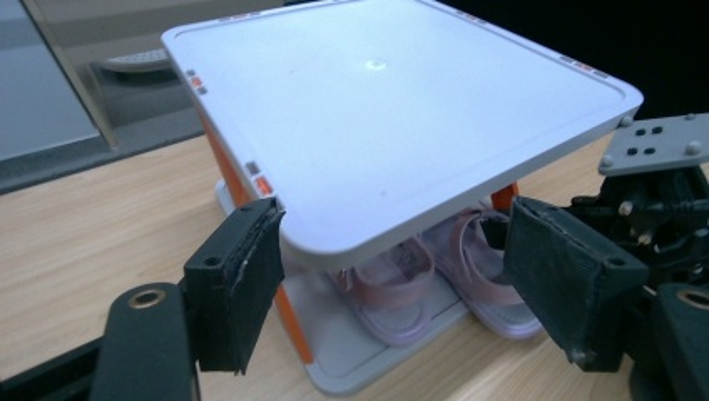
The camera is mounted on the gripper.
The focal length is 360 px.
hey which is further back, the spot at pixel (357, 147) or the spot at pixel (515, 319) spot at pixel (515, 319)
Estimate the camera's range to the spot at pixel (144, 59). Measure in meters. 1.657
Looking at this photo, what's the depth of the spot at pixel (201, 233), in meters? 0.356
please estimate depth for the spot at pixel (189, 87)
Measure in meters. 0.220
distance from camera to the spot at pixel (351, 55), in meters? 0.260
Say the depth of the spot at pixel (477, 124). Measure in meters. 0.200
